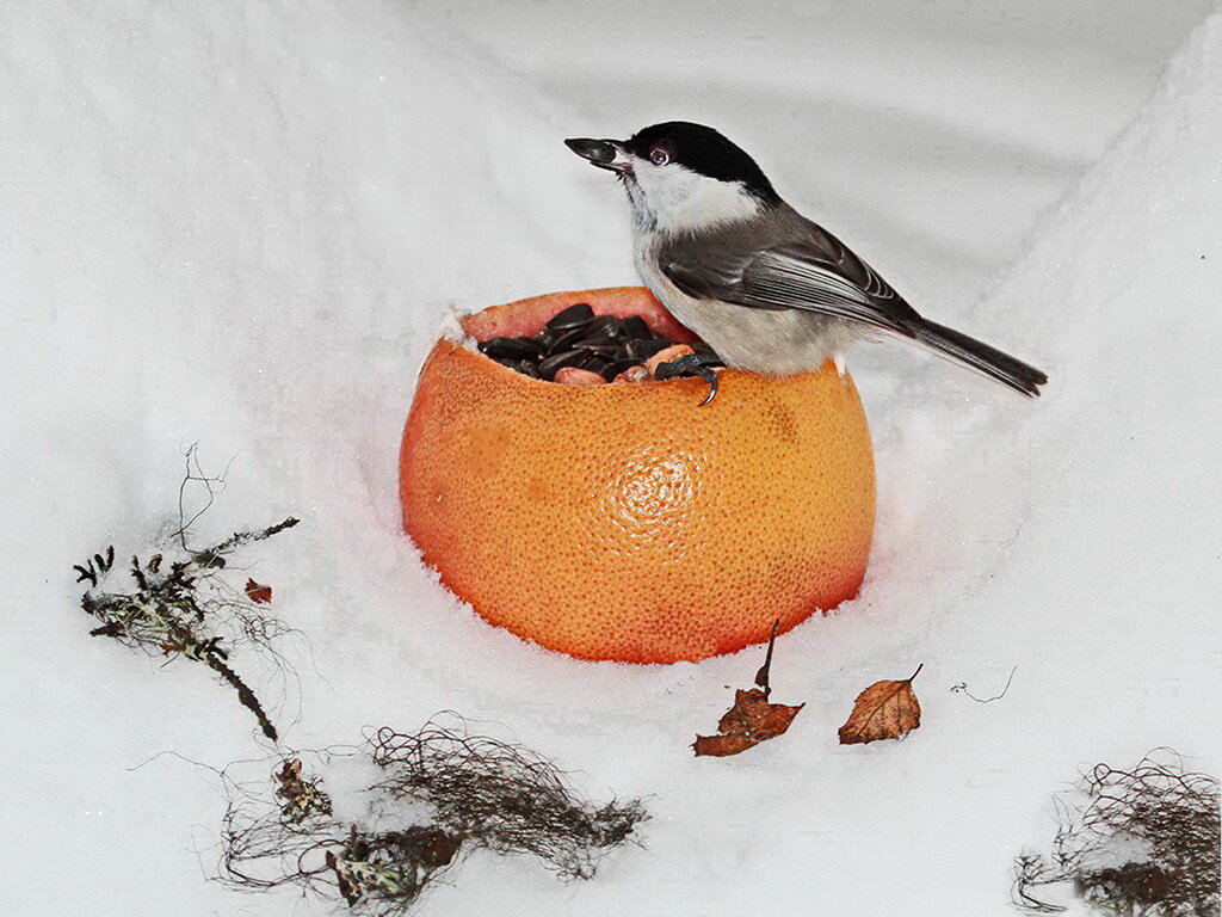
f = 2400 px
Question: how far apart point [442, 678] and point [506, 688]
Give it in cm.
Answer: 1.5 centimetres

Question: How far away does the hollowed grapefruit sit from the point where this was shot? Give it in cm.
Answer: 55.2 centimetres

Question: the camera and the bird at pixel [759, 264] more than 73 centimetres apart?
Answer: no

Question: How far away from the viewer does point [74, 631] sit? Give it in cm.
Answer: 55.9 centimetres

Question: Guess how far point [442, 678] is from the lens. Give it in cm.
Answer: 56.4 centimetres

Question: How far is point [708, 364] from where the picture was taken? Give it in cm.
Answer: 57.2 centimetres

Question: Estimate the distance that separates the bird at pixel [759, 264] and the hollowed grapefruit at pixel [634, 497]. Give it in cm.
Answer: 6.4 centimetres

